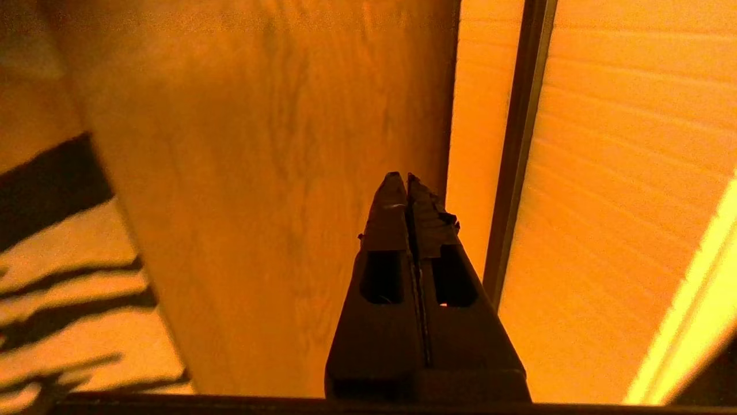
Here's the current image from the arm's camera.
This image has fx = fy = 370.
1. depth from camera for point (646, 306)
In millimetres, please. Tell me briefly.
Close to 235 millimetres.
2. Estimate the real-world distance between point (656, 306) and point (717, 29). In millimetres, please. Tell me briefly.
157 millimetres
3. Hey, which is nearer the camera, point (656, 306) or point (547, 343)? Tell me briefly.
Point (656, 306), it seems.
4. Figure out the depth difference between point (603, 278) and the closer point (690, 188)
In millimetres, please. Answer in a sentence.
It's 65 millimetres farther away.
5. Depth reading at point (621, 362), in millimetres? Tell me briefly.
Around 260 millimetres.
